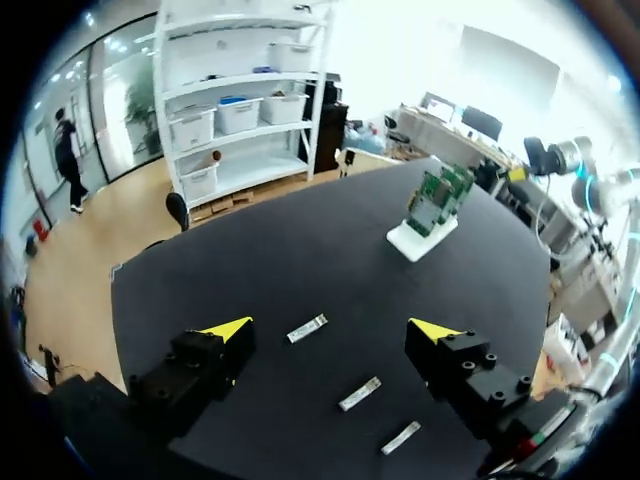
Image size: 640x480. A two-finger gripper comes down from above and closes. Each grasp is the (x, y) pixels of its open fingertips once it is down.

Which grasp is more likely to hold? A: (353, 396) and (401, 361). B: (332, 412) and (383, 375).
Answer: B

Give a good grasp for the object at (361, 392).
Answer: [[350, 383], [368, 404]]

